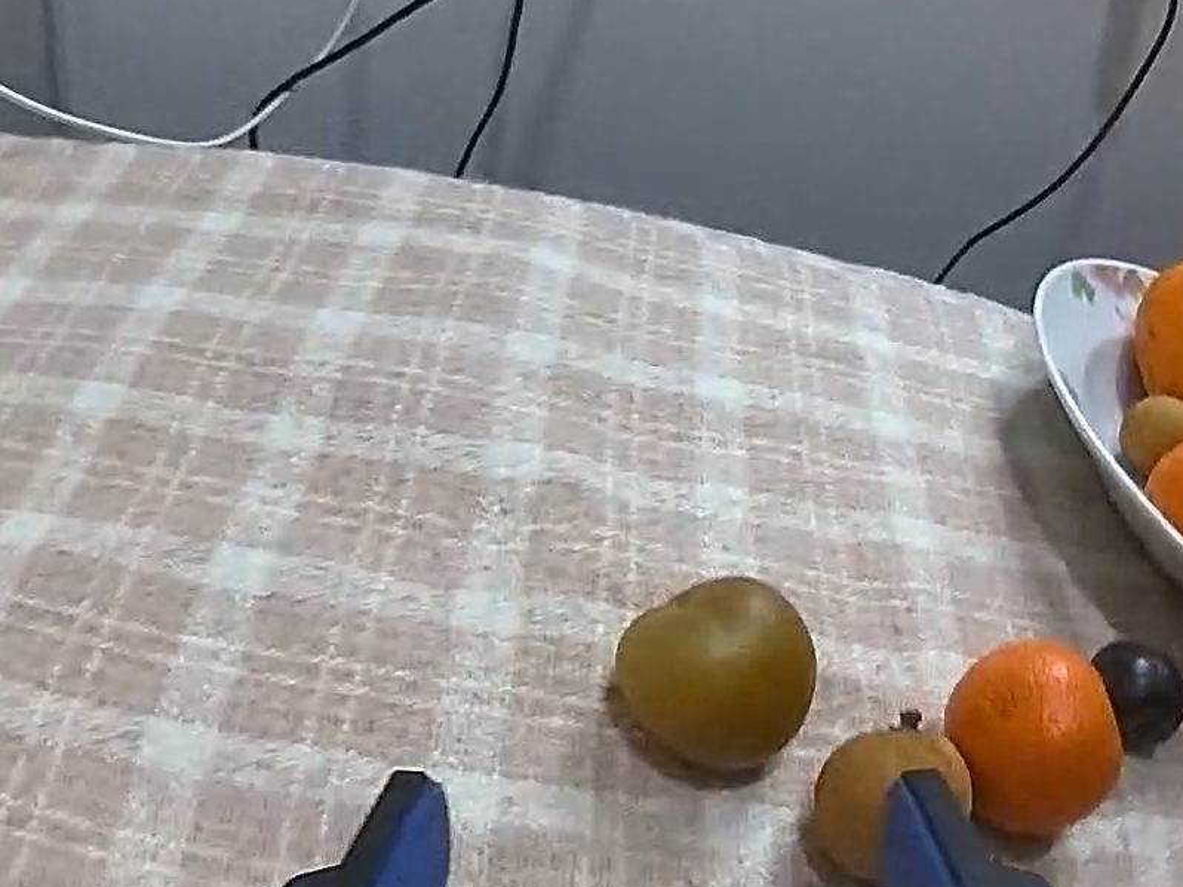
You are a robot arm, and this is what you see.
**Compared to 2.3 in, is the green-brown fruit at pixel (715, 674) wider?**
No.

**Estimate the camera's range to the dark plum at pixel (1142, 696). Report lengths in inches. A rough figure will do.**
7 in.

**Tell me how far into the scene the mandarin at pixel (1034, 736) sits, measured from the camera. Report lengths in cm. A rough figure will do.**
15 cm.

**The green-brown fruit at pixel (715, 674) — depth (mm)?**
144 mm.

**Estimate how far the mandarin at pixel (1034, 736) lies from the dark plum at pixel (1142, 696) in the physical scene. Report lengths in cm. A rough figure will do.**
5 cm.

